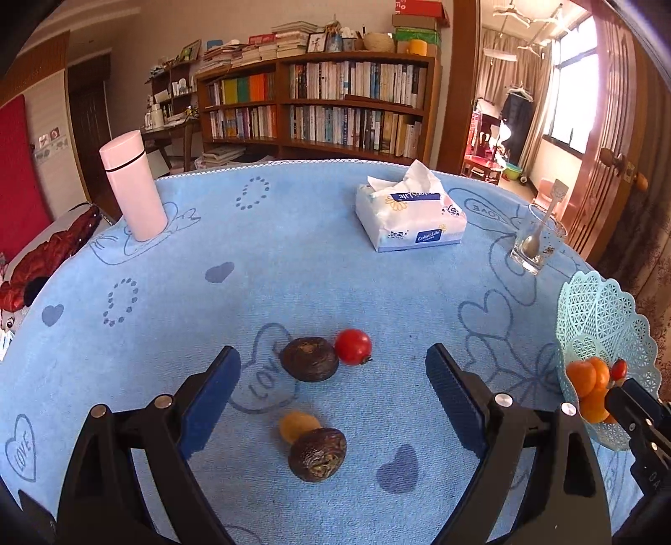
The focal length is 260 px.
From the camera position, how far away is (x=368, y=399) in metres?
0.18

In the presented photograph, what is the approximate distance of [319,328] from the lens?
0.22 m

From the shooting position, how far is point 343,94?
1.06 m

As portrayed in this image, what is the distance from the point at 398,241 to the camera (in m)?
0.28

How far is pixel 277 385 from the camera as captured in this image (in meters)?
0.18

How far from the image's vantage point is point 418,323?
22.4cm

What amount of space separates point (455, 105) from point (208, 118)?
167.8cm

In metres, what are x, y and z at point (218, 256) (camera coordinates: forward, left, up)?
(0.277, 0.132, 0.023)

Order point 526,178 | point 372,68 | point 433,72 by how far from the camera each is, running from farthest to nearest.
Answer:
1. point 526,178
2. point 372,68
3. point 433,72

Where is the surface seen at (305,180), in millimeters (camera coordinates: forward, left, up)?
(382, 43, 149)

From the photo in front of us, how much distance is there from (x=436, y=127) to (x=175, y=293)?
1337 millimetres

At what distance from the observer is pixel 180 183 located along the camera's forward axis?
0.38 m

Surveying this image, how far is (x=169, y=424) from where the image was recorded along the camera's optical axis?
5.7 centimetres

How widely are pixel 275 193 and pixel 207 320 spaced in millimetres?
228

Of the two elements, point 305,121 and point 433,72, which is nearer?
point 433,72

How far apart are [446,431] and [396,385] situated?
55 mm

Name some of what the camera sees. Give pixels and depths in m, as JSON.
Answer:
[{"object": "small yellow fruit", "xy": [295, 425], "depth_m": 0.144}, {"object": "red tomato", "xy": [353, 346], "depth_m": 0.187}, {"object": "pink flask", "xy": [133, 188], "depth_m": 0.254}, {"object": "tissue pack", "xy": [409, 220], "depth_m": 0.274}, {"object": "spoon", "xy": [534, 243], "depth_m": 0.264}]

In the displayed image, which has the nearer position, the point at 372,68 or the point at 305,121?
the point at 372,68
